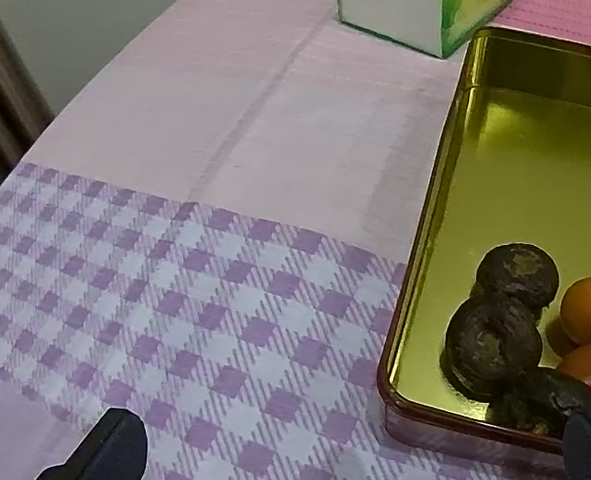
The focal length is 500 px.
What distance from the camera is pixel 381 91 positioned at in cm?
31.7

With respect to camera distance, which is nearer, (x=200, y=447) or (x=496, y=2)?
(x=200, y=447)

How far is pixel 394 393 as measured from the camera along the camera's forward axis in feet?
0.510

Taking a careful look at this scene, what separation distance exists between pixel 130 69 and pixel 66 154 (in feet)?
0.330

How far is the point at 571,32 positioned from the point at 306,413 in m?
0.359

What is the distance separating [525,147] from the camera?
0.269 metres

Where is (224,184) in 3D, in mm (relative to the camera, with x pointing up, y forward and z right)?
(32, 287, -41)

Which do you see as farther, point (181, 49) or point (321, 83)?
point (181, 49)

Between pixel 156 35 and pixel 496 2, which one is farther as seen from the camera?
pixel 156 35

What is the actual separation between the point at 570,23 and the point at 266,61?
0.256m

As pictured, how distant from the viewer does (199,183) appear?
0.292 m

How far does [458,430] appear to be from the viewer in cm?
14.9

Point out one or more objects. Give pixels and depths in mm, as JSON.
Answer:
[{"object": "gold metal tin", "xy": [586, 172], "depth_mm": 253}]

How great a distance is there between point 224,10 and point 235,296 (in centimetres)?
30.2

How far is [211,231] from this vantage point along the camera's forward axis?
0.877 feet

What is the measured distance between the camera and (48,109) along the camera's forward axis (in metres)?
1.070

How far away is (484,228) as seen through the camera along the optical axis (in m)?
0.241

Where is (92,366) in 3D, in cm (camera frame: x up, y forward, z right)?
(-6.2, 23.3, -10.4)
